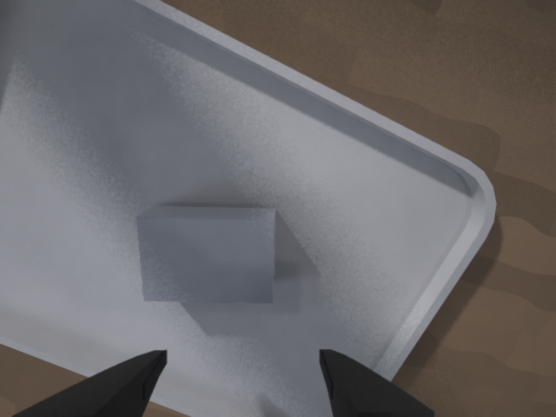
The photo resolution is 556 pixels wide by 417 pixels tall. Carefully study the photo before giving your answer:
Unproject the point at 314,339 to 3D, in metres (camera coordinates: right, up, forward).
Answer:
(0.022, -0.076, 0.180)

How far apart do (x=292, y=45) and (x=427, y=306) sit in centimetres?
15.0

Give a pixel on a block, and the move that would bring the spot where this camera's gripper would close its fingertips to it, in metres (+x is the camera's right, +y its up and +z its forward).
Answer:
(207, 254), offset (-0.017, 0.045, 0.004)

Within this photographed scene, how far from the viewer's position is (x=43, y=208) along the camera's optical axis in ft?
0.53

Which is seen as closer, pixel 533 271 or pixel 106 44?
pixel 106 44

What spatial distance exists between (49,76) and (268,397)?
0.21m

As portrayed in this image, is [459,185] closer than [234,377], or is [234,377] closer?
[459,185]

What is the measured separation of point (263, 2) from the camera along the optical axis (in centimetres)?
14.2

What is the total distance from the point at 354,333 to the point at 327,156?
0.10 meters

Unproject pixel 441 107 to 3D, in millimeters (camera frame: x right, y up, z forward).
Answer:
(81, 50, 153)

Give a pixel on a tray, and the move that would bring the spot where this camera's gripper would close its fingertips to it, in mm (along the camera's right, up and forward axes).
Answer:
[221,140], offset (-13, 101, 15)

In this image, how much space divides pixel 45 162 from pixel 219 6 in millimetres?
116

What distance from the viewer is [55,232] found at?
0.17 meters

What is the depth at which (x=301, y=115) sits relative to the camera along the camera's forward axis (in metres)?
0.15

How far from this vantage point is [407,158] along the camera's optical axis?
0.16 m

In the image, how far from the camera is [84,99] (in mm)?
150

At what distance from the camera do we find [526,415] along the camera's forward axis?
0.641 feet

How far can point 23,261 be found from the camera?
16.9 centimetres

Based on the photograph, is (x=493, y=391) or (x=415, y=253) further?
(x=493, y=391)
